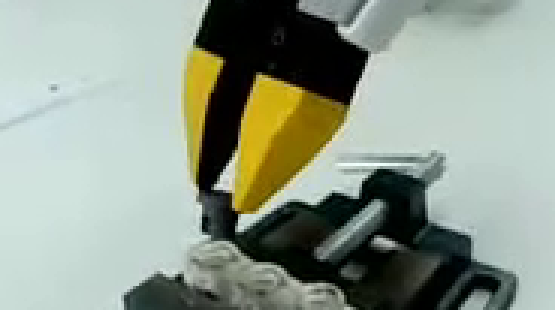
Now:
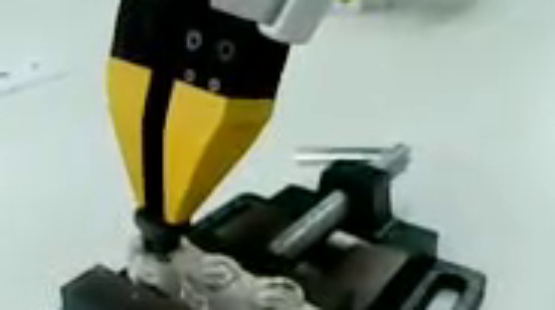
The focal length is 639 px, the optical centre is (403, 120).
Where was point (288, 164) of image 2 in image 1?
[333, 171]
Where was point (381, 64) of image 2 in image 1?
[420, 68]
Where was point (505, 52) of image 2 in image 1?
[541, 53]
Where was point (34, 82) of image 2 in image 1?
[84, 94]
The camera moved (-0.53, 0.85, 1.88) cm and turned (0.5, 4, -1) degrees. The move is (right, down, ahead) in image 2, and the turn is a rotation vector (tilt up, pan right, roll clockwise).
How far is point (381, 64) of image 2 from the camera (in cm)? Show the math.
Same point in image 1: (420, 68)
Lens distortion: small
Corrected for the turn = (420, 68) rotated by (-0.5, -4, 1) degrees = (376, 74)
Shift in y = 74 - 64 = 10 px
Pixels from centre = 74 - 120 = -46 px
Depth = (focal length * move down - pixels from centre * move ahead) / shift = (639 * 0.85 - (-46) * 1.88) / 10 = (543.15 - (-86.48)) / 10 = 629.63 / 10 = 63.0 cm
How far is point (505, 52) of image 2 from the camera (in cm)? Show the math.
Same point in image 1: (541, 53)
Lens distortion: small
Corrected for the turn = (541, 53) rotated by (-0.5, -4, 1) degrees = (496, 61)
Shift in x = 496 - 505 = -9 px, too small to triangulate
Depth by eye ~ 74.0 cm
